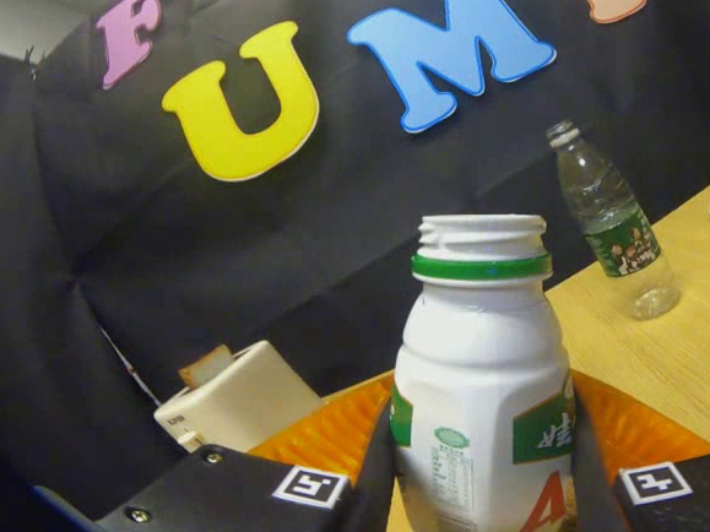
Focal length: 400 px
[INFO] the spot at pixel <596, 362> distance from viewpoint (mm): 291
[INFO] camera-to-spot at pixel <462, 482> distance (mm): 97
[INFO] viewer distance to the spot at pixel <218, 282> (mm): 757
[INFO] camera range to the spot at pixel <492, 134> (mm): 654
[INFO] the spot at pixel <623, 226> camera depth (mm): 267
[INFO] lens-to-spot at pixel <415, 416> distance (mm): 108
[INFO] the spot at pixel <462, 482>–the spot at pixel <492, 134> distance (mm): 689
